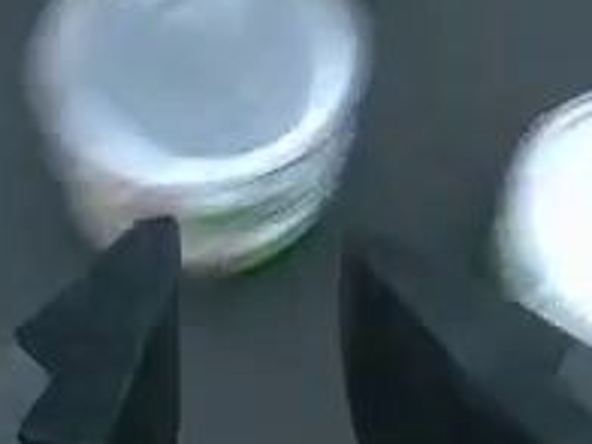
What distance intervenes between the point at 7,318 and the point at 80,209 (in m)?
0.04

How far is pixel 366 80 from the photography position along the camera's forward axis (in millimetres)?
338

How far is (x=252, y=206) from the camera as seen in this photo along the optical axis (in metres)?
0.26

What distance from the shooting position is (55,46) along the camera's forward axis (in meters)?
0.26

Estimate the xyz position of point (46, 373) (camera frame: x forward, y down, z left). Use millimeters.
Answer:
(70, 11, 18)

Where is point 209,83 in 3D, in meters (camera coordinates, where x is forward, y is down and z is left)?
(0.260, -0.037, 0.023)

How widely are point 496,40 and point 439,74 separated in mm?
26

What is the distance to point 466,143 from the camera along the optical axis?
330mm

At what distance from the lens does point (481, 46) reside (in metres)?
0.35

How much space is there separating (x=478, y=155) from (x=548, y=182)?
43 millimetres

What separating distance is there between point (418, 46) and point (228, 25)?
0.325ft

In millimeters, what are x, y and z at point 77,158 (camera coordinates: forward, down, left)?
(258, -17, 59)

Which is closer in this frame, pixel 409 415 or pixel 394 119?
pixel 409 415

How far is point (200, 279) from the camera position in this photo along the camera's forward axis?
30.3cm

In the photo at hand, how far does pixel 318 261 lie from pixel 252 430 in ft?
0.18

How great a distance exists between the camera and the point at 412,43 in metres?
0.35

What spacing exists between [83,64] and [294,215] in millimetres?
73

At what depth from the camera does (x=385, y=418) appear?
0.09 metres

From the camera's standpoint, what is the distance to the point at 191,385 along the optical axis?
0.947ft
